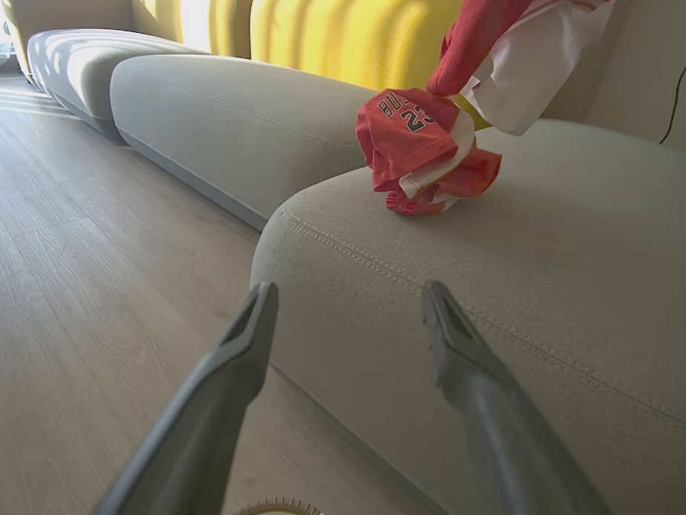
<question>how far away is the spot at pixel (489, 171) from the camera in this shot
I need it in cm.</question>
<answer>41.9 cm</answer>
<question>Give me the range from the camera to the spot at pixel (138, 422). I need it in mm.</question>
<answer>576 mm</answer>
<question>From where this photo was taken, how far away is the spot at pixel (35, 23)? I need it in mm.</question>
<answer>2035 mm</answer>
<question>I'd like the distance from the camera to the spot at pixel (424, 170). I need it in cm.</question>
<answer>39.1 cm</answer>
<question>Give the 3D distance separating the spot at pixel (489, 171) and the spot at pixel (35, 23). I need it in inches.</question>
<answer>110.8 in</answer>
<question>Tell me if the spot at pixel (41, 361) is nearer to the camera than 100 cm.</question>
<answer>yes</answer>
